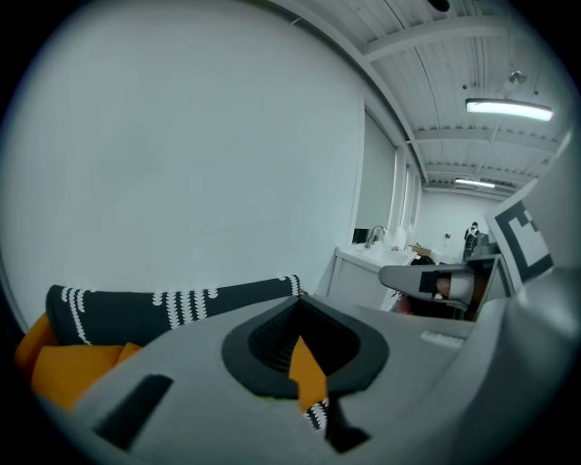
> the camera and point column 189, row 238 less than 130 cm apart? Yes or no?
Yes.
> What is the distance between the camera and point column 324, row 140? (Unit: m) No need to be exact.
0.83
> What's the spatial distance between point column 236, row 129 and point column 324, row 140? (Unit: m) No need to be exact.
0.59
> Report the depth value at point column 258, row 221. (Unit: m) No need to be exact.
0.70
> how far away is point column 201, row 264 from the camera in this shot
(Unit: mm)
573
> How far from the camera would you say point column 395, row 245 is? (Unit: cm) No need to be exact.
227
